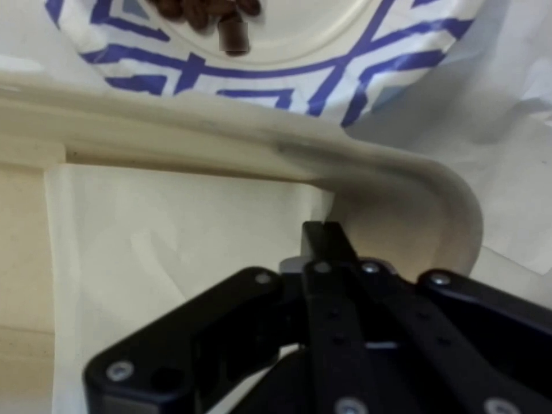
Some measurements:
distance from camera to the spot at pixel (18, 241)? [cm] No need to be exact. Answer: about 18 centimetres
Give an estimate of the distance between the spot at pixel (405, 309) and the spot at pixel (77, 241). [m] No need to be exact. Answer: about 0.14 metres
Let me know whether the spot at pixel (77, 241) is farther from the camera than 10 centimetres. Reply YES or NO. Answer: YES
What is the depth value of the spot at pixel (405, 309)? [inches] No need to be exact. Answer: about 4 inches
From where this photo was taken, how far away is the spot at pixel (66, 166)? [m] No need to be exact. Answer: about 0.17 metres
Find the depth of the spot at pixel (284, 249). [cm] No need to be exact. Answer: about 19 centimetres
